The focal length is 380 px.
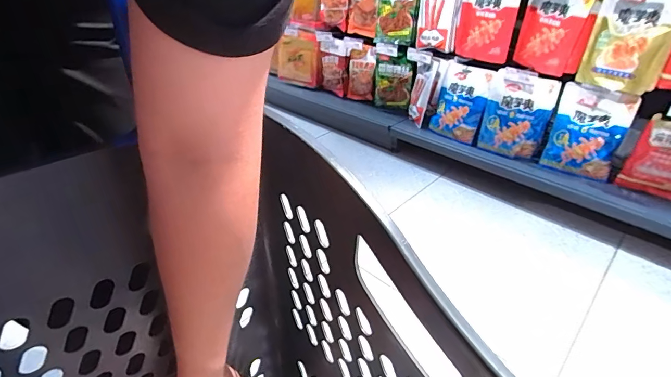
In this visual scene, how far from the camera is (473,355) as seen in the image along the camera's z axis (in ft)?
0.842

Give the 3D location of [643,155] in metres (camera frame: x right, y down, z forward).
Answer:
(0.890, -0.095, 1.092)

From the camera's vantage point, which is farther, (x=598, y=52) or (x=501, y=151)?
(x=501, y=151)

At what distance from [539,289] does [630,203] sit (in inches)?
14.17

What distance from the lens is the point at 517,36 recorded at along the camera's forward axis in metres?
1.228

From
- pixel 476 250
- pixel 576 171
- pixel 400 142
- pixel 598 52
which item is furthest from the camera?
pixel 400 142

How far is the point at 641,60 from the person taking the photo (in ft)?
3.391

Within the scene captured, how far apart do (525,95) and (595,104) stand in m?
0.192

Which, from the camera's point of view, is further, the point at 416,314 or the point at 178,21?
the point at 416,314

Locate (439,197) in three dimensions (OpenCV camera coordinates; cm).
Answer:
(39.1, 3.3, 142.2)

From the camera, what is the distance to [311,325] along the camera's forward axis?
17.30 inches

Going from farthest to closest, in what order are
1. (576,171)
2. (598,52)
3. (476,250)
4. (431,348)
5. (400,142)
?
1. (400,142)
2. (476,250)
3. (576,171)
4. (598,52)
5. (431,348)

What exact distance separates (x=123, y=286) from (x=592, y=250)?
1.206m

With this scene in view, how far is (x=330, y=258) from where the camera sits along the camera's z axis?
0.363m

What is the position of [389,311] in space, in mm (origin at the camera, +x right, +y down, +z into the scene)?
(46, 103, 318)

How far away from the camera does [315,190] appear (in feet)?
1.133

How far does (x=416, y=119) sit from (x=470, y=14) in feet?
1.362

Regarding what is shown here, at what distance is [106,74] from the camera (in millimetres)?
361

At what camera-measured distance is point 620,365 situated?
1.251 metres

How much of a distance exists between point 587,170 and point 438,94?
55.9 centimetres

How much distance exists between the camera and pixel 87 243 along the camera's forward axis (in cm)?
31.9

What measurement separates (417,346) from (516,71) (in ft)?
3.635

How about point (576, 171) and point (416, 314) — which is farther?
point (576, 171)
